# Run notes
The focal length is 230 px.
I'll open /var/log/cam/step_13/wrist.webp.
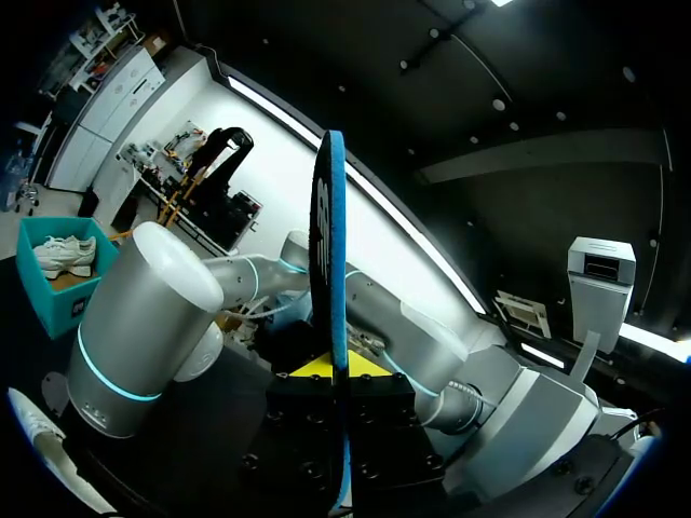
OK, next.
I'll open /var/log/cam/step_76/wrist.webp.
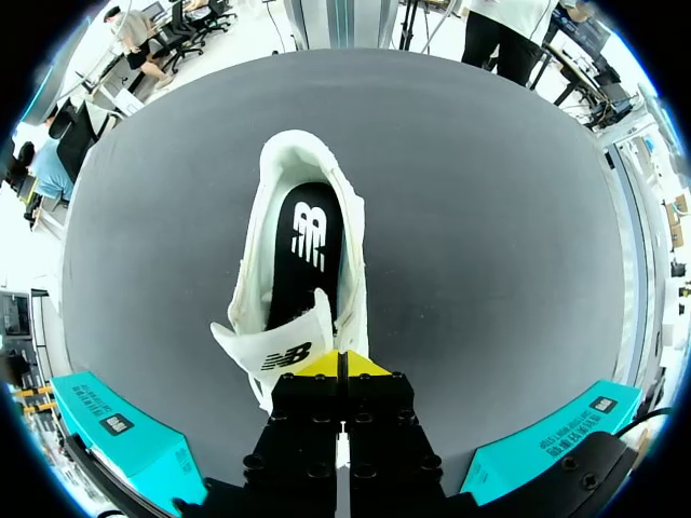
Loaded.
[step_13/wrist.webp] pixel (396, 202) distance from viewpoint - 9.9 ft
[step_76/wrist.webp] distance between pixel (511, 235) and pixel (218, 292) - 1.2 ft
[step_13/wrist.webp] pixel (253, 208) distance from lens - 8.4 ft
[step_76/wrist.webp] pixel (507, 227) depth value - 0.8 ft
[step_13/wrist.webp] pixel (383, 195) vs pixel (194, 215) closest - pixel (194, 215)
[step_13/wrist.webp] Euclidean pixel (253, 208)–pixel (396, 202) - 6.2 ft
